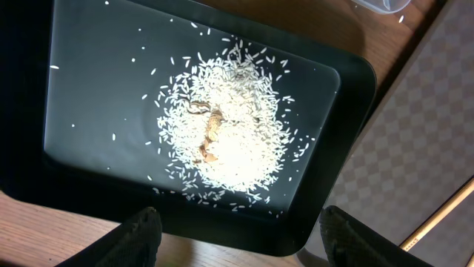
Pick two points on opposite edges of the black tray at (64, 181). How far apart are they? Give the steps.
Actual size: about 26.9 cm
Opposite edges: (33, 84), (346, 154)
Size in the image = sqrt((346 - 33)^2 + (154 - 84)^2) = 321 px
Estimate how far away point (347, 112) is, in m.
0.204
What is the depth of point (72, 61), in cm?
20.2
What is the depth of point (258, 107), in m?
0.216
